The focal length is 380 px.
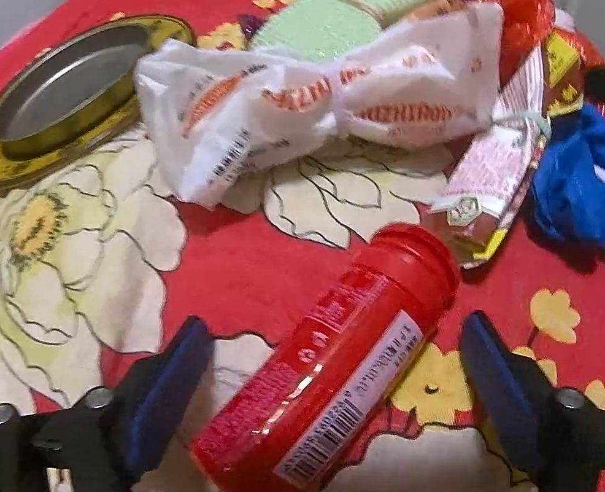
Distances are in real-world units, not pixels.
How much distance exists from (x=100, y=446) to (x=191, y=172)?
0.090 meters

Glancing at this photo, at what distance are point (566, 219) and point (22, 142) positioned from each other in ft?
0.878

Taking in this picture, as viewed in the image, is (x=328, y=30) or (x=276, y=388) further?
(x=328, y=30)

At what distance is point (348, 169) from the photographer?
0.483ft

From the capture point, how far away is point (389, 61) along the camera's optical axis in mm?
116

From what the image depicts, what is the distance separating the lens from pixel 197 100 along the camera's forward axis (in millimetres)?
119

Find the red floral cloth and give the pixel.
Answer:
(23, 265)

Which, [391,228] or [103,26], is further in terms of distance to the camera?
[103,26]

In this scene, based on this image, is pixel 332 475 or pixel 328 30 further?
pixel 328 30

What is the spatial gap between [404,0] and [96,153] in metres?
0.168

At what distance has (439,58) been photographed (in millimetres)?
111

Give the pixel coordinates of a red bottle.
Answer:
(331, 376)

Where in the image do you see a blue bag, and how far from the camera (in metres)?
(588, 185), 0.098 metres

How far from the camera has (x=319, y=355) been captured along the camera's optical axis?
0.085 metres

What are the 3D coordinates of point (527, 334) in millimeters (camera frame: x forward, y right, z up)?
(103, 71, -29)

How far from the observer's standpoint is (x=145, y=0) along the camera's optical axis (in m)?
0.286

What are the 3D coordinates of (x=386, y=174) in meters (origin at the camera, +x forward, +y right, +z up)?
(0.144, 0.033, 0.028)

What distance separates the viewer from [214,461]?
76 mm

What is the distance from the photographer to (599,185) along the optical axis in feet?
0.318

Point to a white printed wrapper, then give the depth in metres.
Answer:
(318, 100), 0.122 metres

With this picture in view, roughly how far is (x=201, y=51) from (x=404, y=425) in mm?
136

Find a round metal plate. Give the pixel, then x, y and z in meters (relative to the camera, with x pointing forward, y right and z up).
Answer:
(73, 86), at (0.219, -0.168, 0.111)
